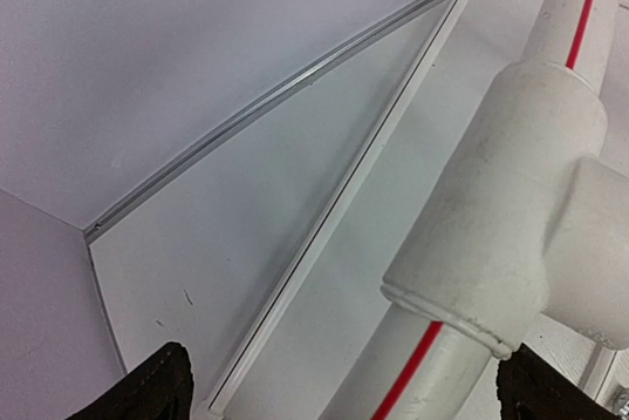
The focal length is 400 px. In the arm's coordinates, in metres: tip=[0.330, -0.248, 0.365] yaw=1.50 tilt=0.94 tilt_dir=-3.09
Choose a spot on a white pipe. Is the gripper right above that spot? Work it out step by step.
White pipe: pixel (453, 358)
Where the gripper would land: (350, 365)
Gap right in the picture ≈ 0.025 m
Gap up in the picture ≈ 0.002 m
Picture right, in the arm's axes = (cos(yaw), sin(yaw)) = (cos(1.50), sin(1.50)) = (0.071, 0.997)
Picture up, in the arm's axes = (-sin(yaw), cos(yaw)) = (-0.997, 0.071)
Move = gap right × picture right + gap up × picture up = 0.025 × (0.071, 0.997) + 0.002 × (-0.997, 0.071) = (0.000, 0.025) m
New position = tip + move = (0.330, -0.248) + (0.000, 0.025) = (0.330, -0.223) m
Length of the move = √(0.000² + 0.025²) = 0.025 m
Lined up (within 0.02 m)? 0.025 ≥ 0.02, so no
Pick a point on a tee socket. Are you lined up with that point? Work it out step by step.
Tee socket: pixel (617, 258)
Where the gripper would land: (350, 365)
Gap right in the picture ≈ 0.058 m
Gap up in the picture ≈ 0.016 m
Picture right, in the arm's axes = (cos(yaw), sin(yaw)) = (cos(1.50), sin(1.50)) = (0.071, 0.997)
Picture up, in the arm's axes = (-sin(yaw), cos(yaw)) = (-0.997, 0.071)
Move = gap right × picture right + gap up × picture up = 0.058 × (0.071, 0.997) + 0.016 × (-0.997, 0.071) = (-0.012, 0.059) m
New position = tip + move = (0.330, -0.248) + (-0.012, 0.059) = (0.318, -0.189) m
Length of the move = √((-0.012)² + 0.059²) = 0.060 m
Lined up (within 0.02 m)? 0.060 ≥ 0.02, so no
